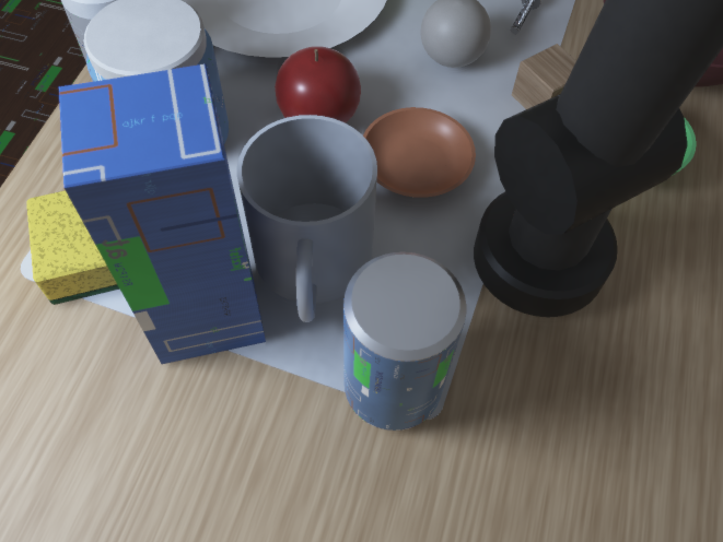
**Work out how far the ball near (455, 31) is from the camera's viewpoint.**
It's about 59.6cm away.

**Work out how far the bowl near (420, 152) is from the camera's viewpoint.**
It's about 58.9cm away.

**Work out how far the can near (399, 338) is from the camera's viewpoint.**
It's about 37.4cm away.

